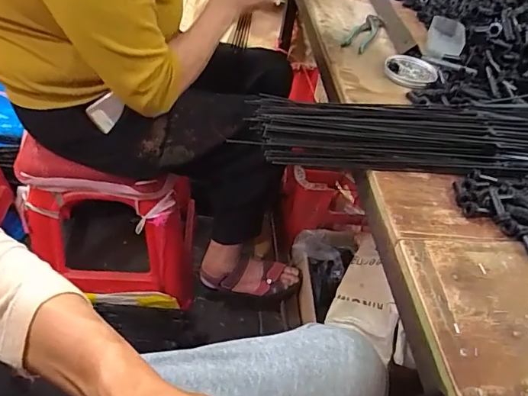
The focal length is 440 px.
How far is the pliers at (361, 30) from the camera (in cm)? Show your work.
Edge pixels: (369, 14), (344, 48)
Physical span parallel to the image plane ≈ 7.9 cm
Apparent span = sqrt((369 - 344)^2 + (48 - 14)^2) = 42 px
Distance = focal length * physical span / apparent span = 440 * 7.9 / 42 = 82.8 cm
